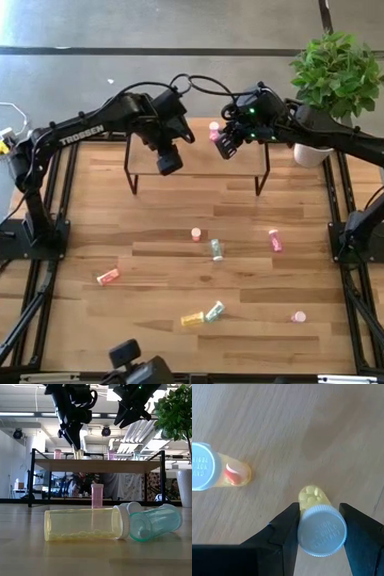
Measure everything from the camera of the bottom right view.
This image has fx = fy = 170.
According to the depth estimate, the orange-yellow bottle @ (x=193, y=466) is 0.091 metres from the camera.
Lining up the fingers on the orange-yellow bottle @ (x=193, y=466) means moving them 0.070 metres left and 0.031 metres up.
